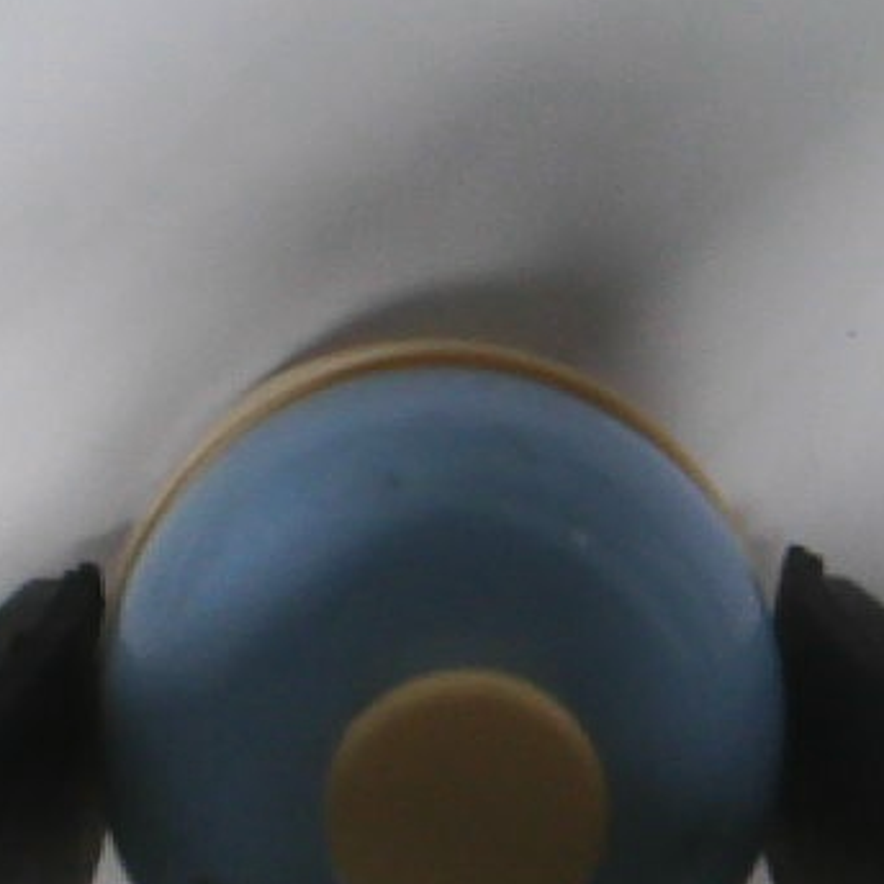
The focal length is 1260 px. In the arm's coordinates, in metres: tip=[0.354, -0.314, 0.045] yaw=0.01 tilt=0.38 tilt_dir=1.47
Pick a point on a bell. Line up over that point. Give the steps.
Bell: pixel (384, 558)
Going straight down, the gripper lands at: (431, 740)
Offset right in the image ≈ -0.006 m
Offset up in the image ≈ 0.019 m
Image right, in the arm's axes = (cos(yaw), sin(yaw)) = (cos(0.01), sin(0.01)) = (1.000, 0.010)
Image up, in the arm's axes = (-sin(yaw), cos(yaw)) = (-0.010, 1.000)
Move = offset right * image right + offset up * image up = -0.006 * (1.000, 0.010) + 0.019 * (-0.010, 1.000) = (-0.006, 0.019) m
Target = tip + move = (0.354, -0.314) + (-0.006, 0.019) = (0.348, -0.295) m
Length of the move = sqrt((-0.006)^2 + 0.019^2) = 0.01992 m
Lined up already (within 0.02 m)? 0.01992 < 0.02, so yes
